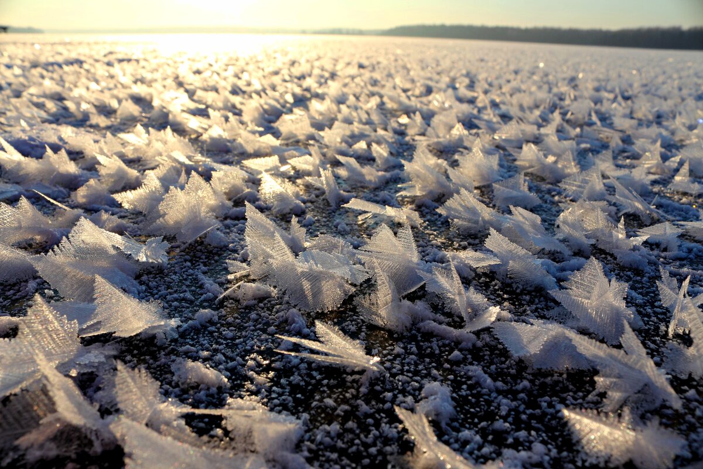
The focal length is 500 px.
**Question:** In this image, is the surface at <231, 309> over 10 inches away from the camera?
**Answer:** No

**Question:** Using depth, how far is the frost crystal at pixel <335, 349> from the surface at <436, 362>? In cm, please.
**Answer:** It's about 3.1 centimeters.

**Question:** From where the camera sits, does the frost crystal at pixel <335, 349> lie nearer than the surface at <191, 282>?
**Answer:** Yes

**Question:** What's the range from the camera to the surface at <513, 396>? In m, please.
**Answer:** The surface at <513, 396> sits about 0.141 meters away.

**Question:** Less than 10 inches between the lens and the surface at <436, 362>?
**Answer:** Yes

